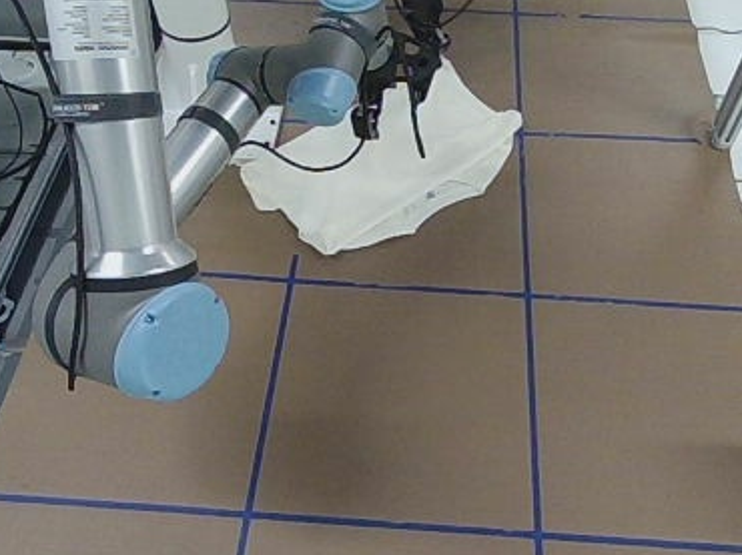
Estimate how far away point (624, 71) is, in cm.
157.2
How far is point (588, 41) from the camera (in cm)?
163.3
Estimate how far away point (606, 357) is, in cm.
116.6
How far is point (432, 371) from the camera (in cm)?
114.7
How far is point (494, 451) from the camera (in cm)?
107.1
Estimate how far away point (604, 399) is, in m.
1.121
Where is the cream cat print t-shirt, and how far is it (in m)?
(331, 191), 1.347 m
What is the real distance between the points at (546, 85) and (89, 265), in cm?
115.1
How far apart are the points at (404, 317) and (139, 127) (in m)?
0.637
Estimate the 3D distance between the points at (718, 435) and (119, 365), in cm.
85.1
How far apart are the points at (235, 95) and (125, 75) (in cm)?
29.6
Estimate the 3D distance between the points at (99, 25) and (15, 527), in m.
0.719
